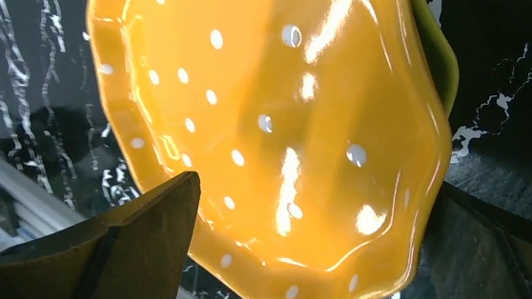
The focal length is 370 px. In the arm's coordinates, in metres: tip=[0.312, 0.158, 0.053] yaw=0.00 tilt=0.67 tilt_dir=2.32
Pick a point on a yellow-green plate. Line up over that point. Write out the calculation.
Yellow-green plate: pixel (430, 42)
Spot straight below the gripper: (309, 176)
Gap right in the image ≈ 0.041 m
Gap up in the image ≈ 0.056 m
Image right, in the arm's axes = (cos(yaw), sin(yaw)) = (cos(0.00), sin(0.00)) = (1.000, 0.000)
Image up, in the arm's axes = (-sin(yaw), cos(yaw)) = (0.000, 1.000)
Move = gap right × image right + gap up × image up = 0.041 × (1.000, 0.000) + 0.056 × (0.000, 1.000) = (0.041, 0.056) m
Target = tip + move = (0.312, 0.158) + (0.041, 0.056) = (0.353, 0.214) m
Length of the move = √(0.041² + 0.056²) = 0.069 m
Lined up to begin with (within 0.02 m)? 0.069 ≥ 0.02, so no
